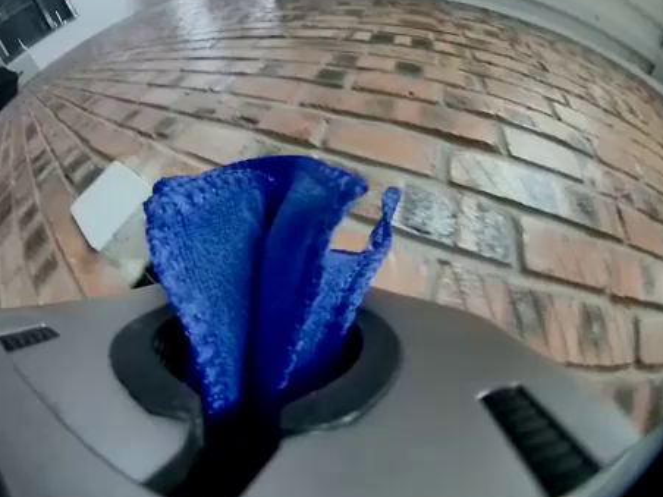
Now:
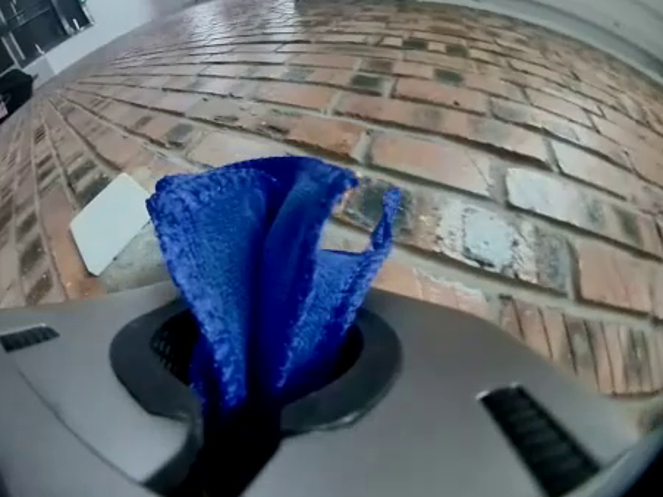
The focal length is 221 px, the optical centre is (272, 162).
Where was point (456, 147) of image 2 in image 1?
[405, 132]
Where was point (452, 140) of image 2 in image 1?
[402, 126]
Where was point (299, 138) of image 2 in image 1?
[267, 127]
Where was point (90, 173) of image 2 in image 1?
[85, 165]
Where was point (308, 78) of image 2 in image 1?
[280, 72]
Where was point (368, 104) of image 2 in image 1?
[330, 96]
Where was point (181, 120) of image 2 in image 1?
[166, 114]
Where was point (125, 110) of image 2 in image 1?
[114, 105]
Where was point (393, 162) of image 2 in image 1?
[347, 146]
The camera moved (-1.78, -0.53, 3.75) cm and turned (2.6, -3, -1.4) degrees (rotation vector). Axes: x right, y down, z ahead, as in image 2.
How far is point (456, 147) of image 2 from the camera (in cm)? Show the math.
Match in image 1: (405, 132)
Lens distortion: too large to triangulate
Depth ≈ 16.9 cm
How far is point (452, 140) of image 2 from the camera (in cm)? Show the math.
Match in image 1: (402, 126)
Lens distortion: too large to triangulate
Depth ≈ 17.6 cm
